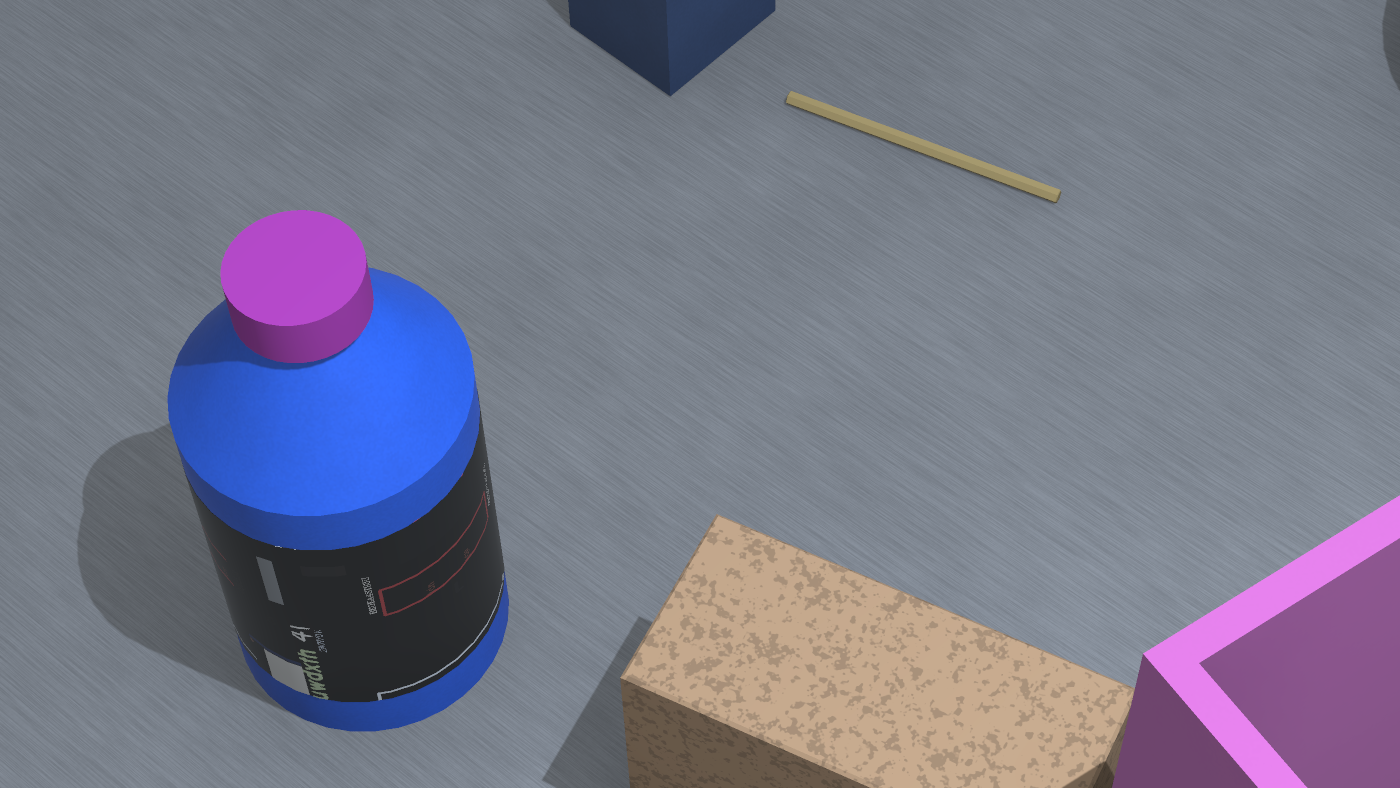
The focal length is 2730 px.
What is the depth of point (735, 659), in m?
0.58
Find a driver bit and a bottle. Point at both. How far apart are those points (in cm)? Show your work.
Driver bit: at (924, 147), depth ≈ 75.3 cm
Bottle: at (341, 479), depth ≈ 57.5 cm
Offset across the image ≈ 16.2 cm
Depth offset = 75.3 - 57.5 = 17.8 cm
Distance = sqrt(offset across the image^2 + depth offset^2) = sqrt(16.2^2 + 17.8^2) = 24.1 cm
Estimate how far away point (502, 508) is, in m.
0.69
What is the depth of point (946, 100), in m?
0.77
